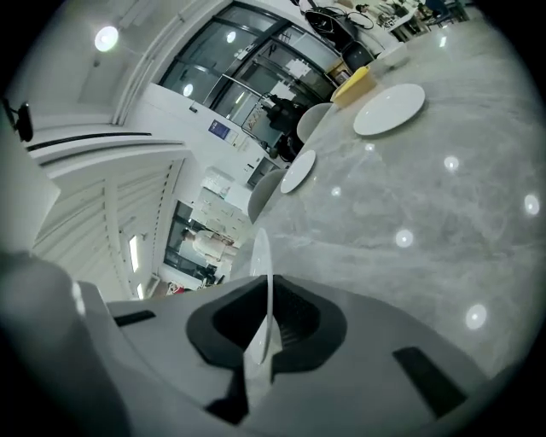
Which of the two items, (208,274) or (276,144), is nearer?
(276,144)

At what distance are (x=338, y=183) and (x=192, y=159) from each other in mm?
3501

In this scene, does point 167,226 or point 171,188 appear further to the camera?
point 167,226

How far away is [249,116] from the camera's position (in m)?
2.445

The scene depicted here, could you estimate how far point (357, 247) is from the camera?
126mm

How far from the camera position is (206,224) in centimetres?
307.2

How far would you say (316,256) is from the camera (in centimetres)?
17.2

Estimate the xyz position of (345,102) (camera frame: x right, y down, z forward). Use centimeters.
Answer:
(23.3, -35.4, 30.2)

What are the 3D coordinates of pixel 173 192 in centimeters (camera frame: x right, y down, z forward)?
(-274.1, -56.9, 301.5)

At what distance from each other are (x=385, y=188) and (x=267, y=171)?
300.3cm

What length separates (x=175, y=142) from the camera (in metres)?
2.225

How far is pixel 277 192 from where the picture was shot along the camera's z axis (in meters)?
0.473

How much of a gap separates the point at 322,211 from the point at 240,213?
9.646ft

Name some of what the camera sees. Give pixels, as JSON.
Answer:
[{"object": "plate", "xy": [260, 256]}]

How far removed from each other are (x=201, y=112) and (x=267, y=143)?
1.740m

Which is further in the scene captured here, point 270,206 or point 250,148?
point 250,148

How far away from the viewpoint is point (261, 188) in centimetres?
56.0

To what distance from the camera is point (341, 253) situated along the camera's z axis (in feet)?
0.462
